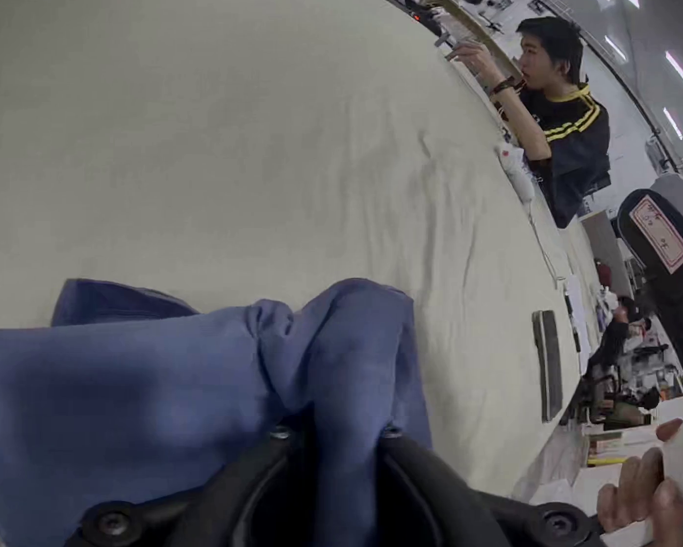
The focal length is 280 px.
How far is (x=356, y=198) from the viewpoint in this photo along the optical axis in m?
0.21

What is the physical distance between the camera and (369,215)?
8.21 inches

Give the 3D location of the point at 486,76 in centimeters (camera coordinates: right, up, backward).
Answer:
(39.6, 54.1, -57.7)

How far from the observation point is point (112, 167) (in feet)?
0.38

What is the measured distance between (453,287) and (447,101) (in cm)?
38.3

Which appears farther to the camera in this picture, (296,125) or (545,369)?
(545,369)

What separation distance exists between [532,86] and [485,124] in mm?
388

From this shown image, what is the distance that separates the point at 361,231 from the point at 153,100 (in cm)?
17.6

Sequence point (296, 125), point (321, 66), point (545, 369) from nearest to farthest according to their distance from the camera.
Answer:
1. point (296, 125)
2. point (321, 66)
3. point (545, 369)

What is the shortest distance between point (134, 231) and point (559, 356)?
0.53 metres

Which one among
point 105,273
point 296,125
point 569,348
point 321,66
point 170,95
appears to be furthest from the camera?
point 569,348

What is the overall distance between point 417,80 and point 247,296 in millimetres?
448

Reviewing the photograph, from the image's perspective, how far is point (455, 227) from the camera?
27.5cm

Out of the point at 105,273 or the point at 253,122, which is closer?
the point at 105,273

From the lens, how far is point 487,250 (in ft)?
0.99

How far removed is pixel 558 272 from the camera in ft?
1.57

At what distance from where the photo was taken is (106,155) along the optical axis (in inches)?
4.46

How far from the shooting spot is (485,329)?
0.25 m

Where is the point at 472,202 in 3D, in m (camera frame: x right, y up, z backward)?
(0.164, 0.091, -0.320)

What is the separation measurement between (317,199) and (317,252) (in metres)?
0.04

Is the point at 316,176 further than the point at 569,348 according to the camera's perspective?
No

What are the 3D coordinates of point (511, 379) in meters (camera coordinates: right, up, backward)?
(0.192, -0.116, -0.262)

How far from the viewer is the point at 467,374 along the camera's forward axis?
0.22 metres
